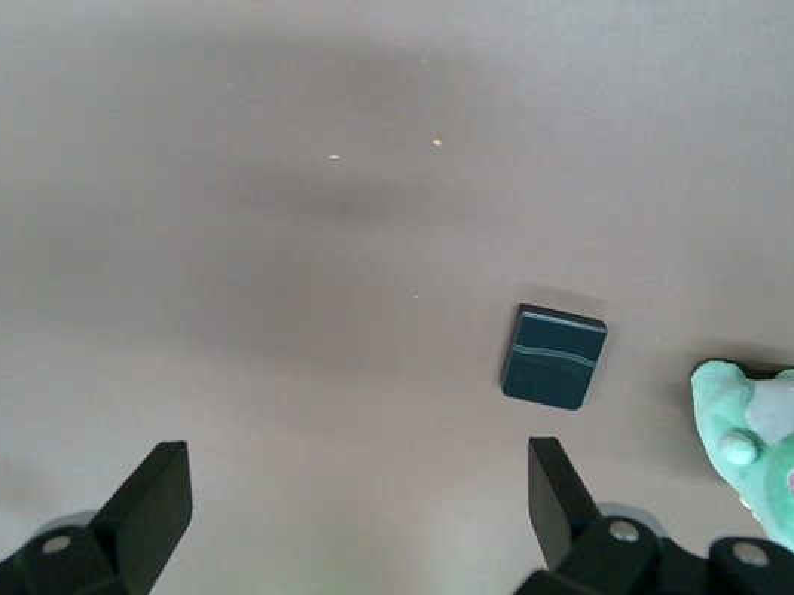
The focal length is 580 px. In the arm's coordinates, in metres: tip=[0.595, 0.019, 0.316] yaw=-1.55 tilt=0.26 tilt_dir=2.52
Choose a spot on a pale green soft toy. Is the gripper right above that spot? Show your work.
Pale green soft toy: at (785, 438)
Spot straight below the gripper: (442, 188)
Gap right in the image ≈ 0.233 m
Gap up in the image ≈ -0.136 m
Image right, in the arm's axes = (cos(yaw), sin(yaw)) = (cos(-1.55), sin(-1.55)) = (0.021, -1.000)
Image up, in the arm's axes = (-sin(yaw), cos(yaw)) = (1.000, 0.021)
Move = gap right × image right + gap up × image up = 0.233 × (0.021, -1.000) + (-0.136) × (1.000, 0.021) = (-0.131, -0.236) m
Goal = tip + move = (0.595, 0.019) + (-0.131, -0.236) = (0.464, -0.217) m
Distance to move = √((-0.131)² + (-0.236)²) = 0.270 m
Lined up (within 0.02 m)? 0.270 ≥ 0.02, so no
